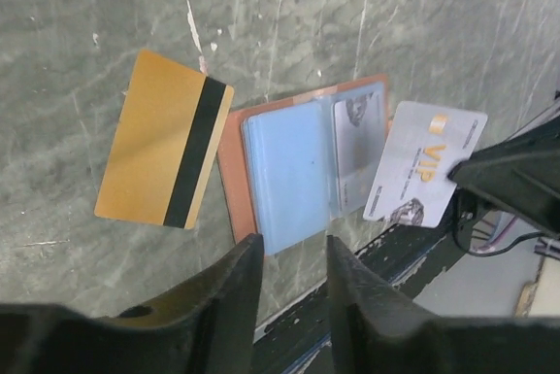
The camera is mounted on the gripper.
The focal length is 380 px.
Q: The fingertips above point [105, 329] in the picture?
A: Yes.
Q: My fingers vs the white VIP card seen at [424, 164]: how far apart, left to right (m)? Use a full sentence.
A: The lateral offset of the white VIP card seen at [424, 164] from the gripper fingertips is 0.068m right.
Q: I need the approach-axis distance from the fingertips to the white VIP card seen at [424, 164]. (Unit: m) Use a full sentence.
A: Measured along the approach axis, the fingertips are short of the white VIP card seen at [424, 164] by 0.085m.
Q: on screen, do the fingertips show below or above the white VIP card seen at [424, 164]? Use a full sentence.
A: The fingertips appear below the white VIP card seen at [424, 164] in the photo.
